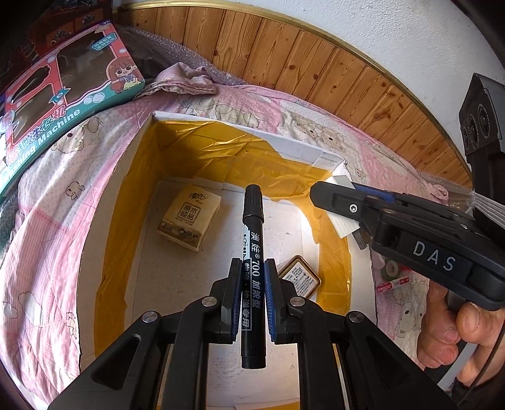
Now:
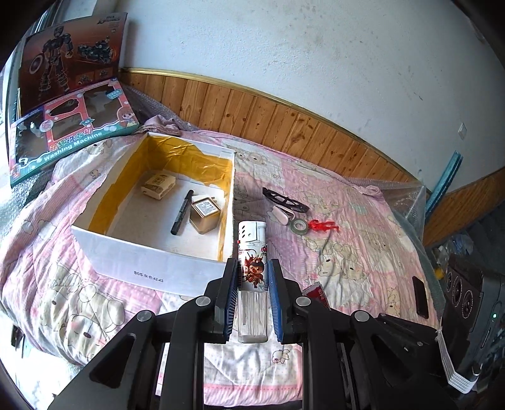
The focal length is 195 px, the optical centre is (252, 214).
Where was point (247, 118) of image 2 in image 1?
[321, 75]
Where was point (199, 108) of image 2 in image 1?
[245, 52]
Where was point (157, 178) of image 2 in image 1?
[184, 203]
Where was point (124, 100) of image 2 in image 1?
[120, 47]
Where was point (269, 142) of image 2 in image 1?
[345, 113]
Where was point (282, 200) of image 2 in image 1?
hidden
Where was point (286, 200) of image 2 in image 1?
hidden
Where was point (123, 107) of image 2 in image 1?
[117, 59]
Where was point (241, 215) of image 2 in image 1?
hidden
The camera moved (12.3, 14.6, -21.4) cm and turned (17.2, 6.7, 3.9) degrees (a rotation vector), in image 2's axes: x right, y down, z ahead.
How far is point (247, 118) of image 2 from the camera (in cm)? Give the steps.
Same point in image 1: (321, 75)
Lens distortion: too large to triangulate
Estimated depth ≈ 70.3 cm
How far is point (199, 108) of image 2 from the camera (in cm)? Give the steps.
Same point in image 1: (245, 52)
Lens distortion: too large to triangulate
Estimated depth ≈ 67.1 cm
